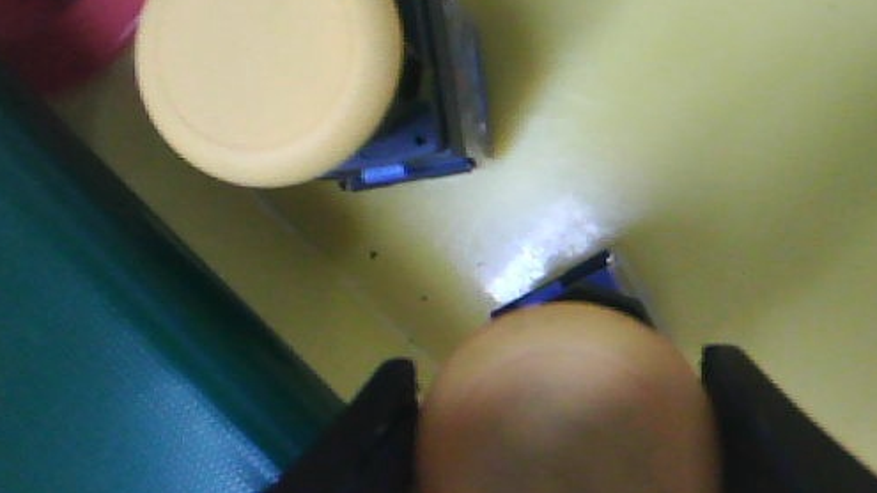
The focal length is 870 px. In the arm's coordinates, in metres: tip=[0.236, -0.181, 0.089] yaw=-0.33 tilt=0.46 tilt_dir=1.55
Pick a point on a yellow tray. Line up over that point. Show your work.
Yellow tray: pixel (803, 22)
Going straight down, the gripper lands at: (575, 422)
Gap right in the picture ≈ 0.041 m
Gap up in the picture ≈ 0.070 m
Picture right, in the arm's axes = (cos(yaw), sin(yaw)) = (cos(-0.33), sin(-0.33)) = (0.946, -0.324)
Picture up, in the arm's axes = (-sin(yaw), cos(yaw)) = (0.324, 0.946)
Move = gap right × picture right + gap up × picture up = 0.041 × (0.946, -0.324) + 0.070 × (0.324, 0.946) = (0.061, 0.053) m
New position = tip + move = (0.236, -0.181) + (0.061, 0.053) = (0.297, -0.128) m
Distance to move = √(0.061² + 0.053²) = 0.081 m
Lined up before the move (within 0.02 m)? 0.081 ≥ 0.02, so no
